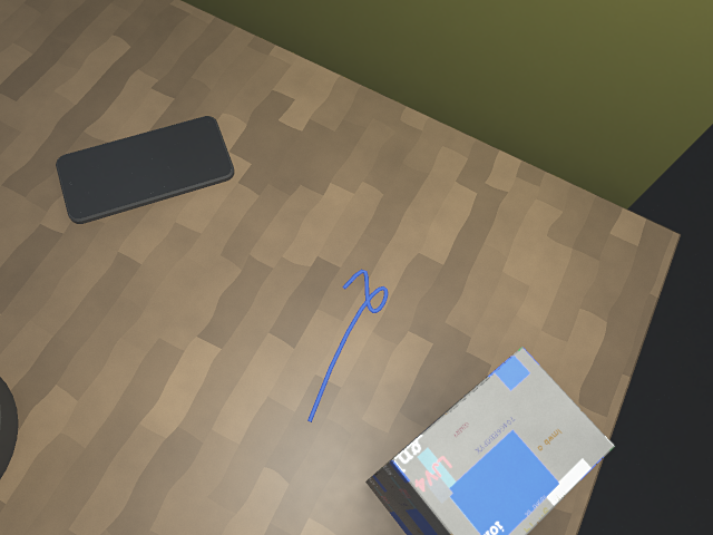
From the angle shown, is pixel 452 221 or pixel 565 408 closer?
pixel 565 408

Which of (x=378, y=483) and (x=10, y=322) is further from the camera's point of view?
(x=10, y=322)

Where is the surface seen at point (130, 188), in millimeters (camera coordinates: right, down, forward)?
(-198, -69, 535)

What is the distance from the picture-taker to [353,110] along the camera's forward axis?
592 millimetres

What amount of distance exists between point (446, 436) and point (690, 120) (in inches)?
22.02

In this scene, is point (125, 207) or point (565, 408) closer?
point (565, 408)

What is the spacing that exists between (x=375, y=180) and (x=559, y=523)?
32.3 cm

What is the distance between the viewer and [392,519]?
1.481ft

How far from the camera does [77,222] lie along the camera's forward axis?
523 mm

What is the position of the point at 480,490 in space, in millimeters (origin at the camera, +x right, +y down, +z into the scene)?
(61, 109, 298)

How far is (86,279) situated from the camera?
1.669ft

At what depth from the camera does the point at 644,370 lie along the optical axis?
1.469 m

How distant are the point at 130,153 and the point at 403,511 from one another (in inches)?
15.14

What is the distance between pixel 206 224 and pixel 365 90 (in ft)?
0.682

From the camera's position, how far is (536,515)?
0.968 feet

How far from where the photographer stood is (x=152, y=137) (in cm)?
55.6

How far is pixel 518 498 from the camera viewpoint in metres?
0.298
